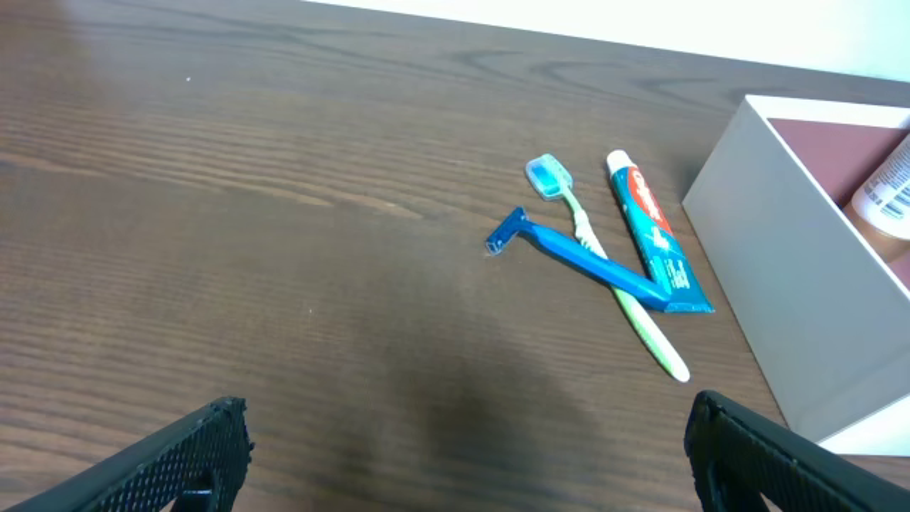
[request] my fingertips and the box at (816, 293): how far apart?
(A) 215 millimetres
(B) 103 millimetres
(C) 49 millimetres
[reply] A
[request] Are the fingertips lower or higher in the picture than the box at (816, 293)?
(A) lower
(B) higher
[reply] A
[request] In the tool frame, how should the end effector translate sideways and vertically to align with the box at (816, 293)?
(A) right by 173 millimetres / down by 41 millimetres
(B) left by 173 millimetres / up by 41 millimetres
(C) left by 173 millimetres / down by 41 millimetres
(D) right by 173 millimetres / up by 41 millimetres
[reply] A
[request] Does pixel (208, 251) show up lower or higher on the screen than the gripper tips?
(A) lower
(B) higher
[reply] B
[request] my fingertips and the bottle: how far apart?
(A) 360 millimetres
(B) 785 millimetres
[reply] A
